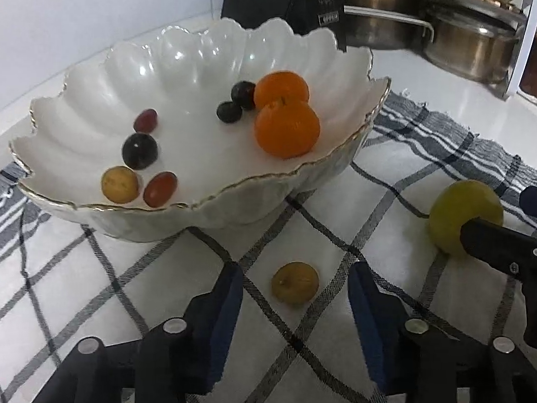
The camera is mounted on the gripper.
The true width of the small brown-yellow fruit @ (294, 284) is 0.9 in.
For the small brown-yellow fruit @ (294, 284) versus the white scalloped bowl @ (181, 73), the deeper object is the white scalloped bowl.
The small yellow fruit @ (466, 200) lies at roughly 6.0 in from the camera.
